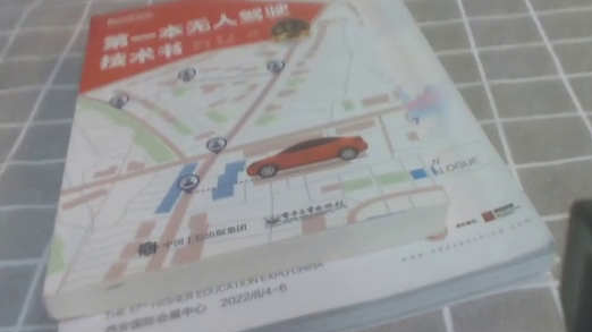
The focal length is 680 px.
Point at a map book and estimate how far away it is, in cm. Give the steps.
Pixel: (247, 134)
Opposite edges: (64, 171), (435, 88)
Size in pixels = sqrt((435 - 64)^2 + (171 - 88)^2) = 380 px
Real size: about 20.0 cm
Distance = focal length * real size / size in pixels = 680 * 20.0 / 380 = 35.8 cm
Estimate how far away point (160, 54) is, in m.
0.419
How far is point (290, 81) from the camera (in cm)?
38.4
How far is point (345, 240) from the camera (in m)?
0.298
